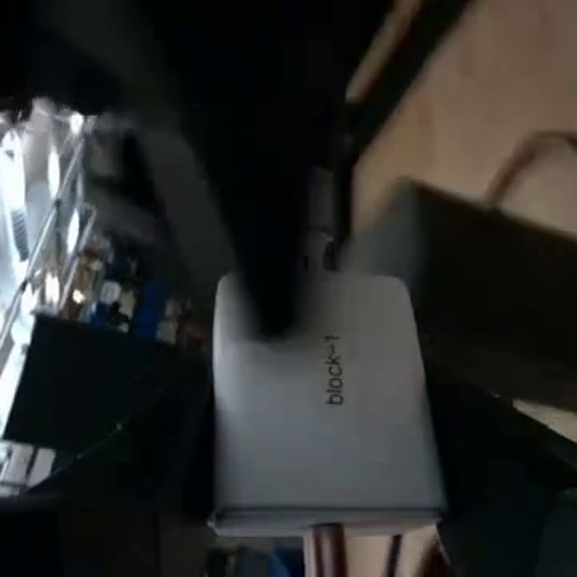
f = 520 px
[request] I'm curious how wide the white charger block is. Answer in centimeters.
[reply] 3.6 cm
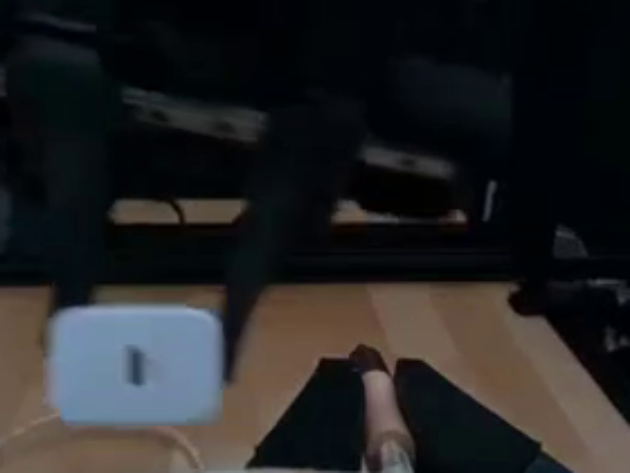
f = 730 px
[request] I'm curious how wide the white charger is. Answer in centimeters.
[reply] 2.9 cm
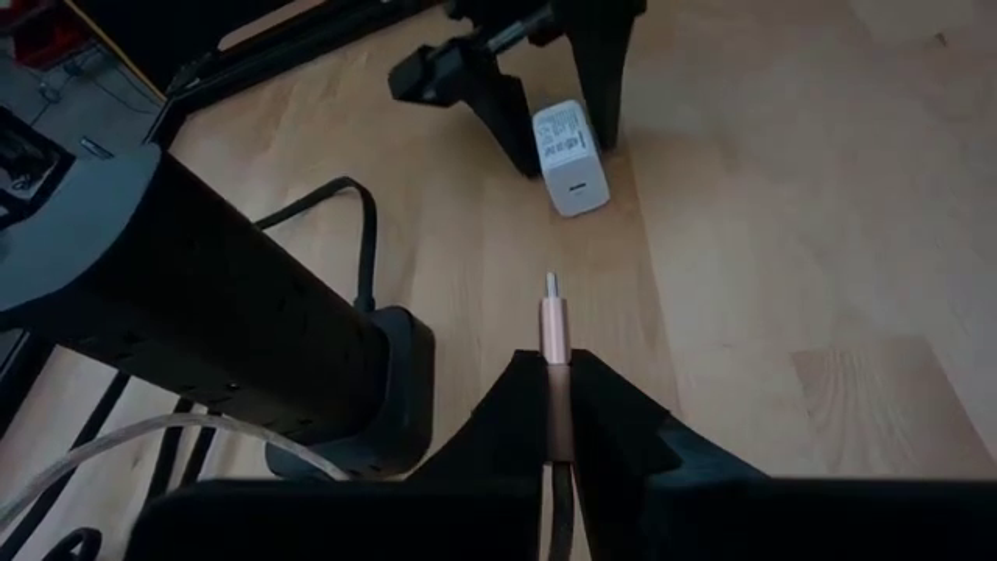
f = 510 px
[request] I'm curious how wide the white power adapter is. Answer in centimeters.
[reply] 2.9 cm
